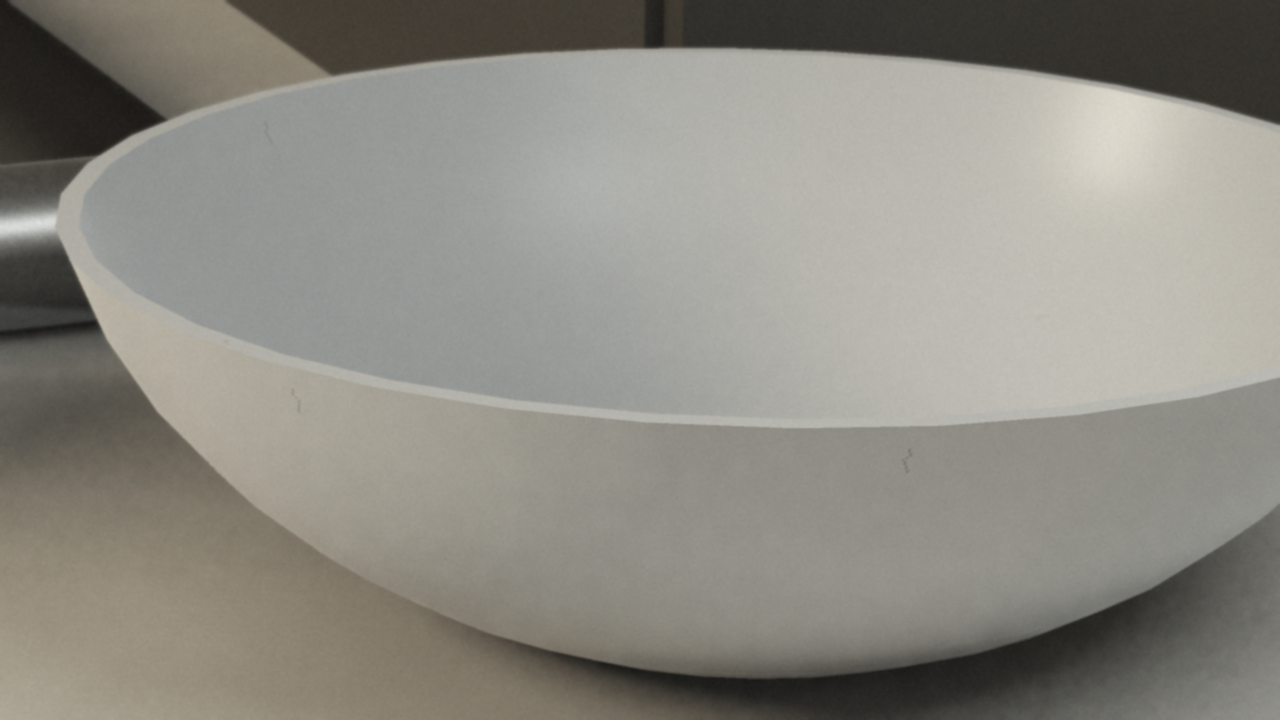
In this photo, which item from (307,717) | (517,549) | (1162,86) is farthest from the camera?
(1162,86)

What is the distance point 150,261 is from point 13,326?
91mm

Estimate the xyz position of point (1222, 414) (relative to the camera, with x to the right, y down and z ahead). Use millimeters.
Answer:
(65, 6, 390)

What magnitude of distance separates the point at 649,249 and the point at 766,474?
159 millimetres

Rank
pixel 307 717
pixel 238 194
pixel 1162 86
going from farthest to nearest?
pixel 1162 86, pixel 238 194, pixel 307 717

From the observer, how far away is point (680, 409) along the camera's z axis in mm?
517

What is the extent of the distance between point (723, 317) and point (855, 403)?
0.085ft

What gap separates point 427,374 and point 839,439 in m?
0.14

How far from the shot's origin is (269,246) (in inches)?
19.72

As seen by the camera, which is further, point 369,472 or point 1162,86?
point 1162,86

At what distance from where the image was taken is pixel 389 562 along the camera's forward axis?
0.41m

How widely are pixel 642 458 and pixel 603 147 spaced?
16.5 cm

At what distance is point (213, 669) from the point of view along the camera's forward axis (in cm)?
43.5

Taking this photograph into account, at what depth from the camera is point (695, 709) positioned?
0.43 metres

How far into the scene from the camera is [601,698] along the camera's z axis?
1.407 ft

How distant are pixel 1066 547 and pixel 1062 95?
14.5 cm

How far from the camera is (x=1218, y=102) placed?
2.027ft

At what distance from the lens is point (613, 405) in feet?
1.69

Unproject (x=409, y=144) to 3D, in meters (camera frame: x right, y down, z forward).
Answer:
(-0.034, -0.032, 0.524)

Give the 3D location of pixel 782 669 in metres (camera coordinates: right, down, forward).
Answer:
(0.017, 0.037, 0.420)

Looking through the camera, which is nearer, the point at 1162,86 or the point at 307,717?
the point at 307,717

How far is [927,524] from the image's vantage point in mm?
385

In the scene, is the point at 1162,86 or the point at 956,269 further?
the point at 1162,86
